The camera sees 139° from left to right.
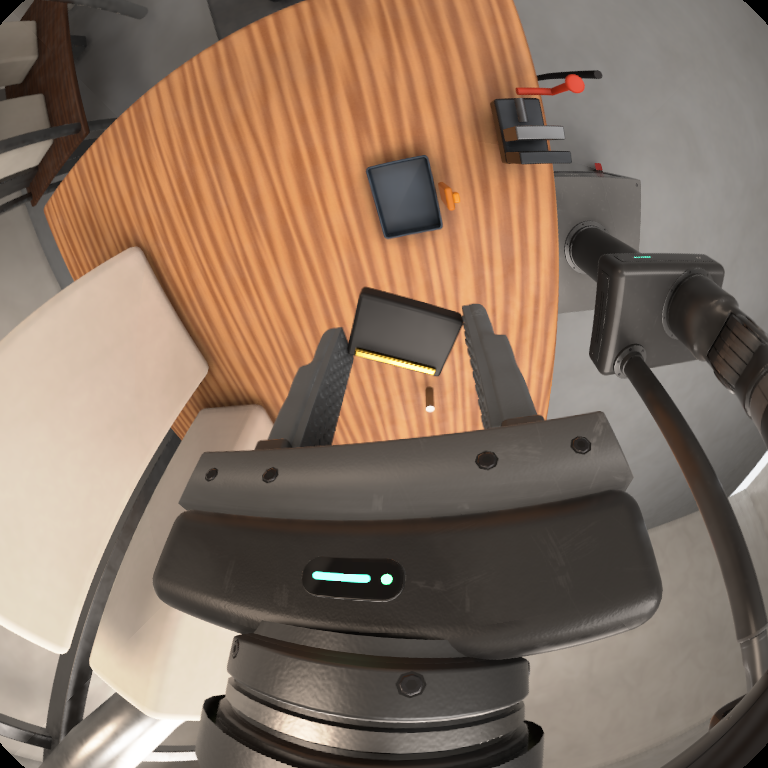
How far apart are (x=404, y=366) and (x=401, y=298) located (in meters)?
0.033

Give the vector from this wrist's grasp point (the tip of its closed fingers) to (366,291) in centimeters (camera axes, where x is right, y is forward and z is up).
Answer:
(-1.8, -1.9, 1.5)

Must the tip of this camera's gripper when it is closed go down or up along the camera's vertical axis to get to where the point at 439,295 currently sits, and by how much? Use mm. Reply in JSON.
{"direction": "up", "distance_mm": 112}

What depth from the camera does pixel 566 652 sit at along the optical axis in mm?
2363

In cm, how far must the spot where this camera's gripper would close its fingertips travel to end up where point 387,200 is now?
32.3

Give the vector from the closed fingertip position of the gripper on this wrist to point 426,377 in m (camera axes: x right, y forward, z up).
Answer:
(0.068, 0.429, -0.013)

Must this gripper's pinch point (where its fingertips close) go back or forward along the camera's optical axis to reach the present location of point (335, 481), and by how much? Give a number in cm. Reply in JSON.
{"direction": "back", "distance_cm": 8.6}

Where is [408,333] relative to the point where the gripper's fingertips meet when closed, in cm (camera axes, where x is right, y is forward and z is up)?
(0.1, -1.0, -0.2)

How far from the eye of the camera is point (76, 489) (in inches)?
10.45

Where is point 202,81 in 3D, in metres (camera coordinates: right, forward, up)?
(-0.265, 0.254, 0.441)

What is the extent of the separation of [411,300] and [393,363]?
0.031m

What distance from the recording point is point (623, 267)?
0.428 meters

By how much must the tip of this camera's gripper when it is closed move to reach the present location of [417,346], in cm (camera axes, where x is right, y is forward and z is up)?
(0.5, -0.6, -0.8)

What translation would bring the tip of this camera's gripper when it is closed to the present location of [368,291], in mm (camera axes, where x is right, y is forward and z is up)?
(-17, -18, 15)

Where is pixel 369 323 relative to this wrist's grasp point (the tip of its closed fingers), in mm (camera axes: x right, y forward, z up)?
(-17, -12, 2)

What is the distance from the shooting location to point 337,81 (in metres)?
0.274

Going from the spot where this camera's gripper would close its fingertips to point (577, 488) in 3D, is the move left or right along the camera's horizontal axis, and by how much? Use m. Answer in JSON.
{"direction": "right", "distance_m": 0.026}

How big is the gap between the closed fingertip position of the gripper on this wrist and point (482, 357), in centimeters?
5.4

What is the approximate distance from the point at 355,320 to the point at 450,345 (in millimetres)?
45

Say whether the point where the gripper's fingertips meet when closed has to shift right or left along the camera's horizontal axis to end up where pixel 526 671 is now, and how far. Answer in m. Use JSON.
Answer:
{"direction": "right", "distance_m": 0.016}
